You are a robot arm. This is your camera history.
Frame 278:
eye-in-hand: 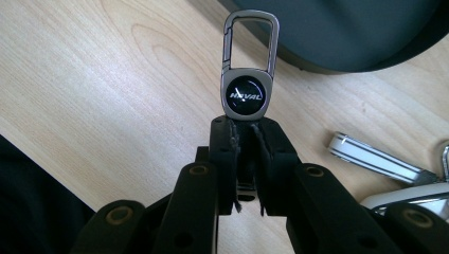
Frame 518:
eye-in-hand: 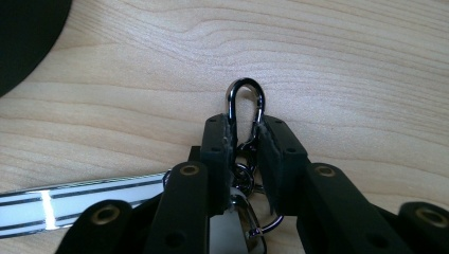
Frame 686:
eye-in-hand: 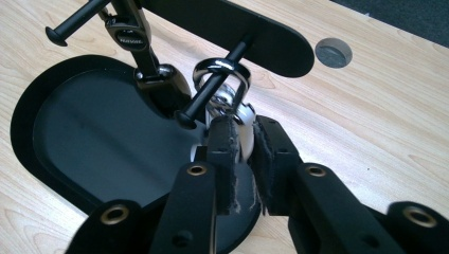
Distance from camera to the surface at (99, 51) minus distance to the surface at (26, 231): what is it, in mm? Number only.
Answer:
75
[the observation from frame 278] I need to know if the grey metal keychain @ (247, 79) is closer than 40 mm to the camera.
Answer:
No
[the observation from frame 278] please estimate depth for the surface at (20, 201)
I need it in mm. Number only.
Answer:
190
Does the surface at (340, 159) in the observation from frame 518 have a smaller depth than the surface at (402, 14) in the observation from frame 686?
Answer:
Yes
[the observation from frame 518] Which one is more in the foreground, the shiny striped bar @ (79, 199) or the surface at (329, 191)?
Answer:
surface at (329, 191)
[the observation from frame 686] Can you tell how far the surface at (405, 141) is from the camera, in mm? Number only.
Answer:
270
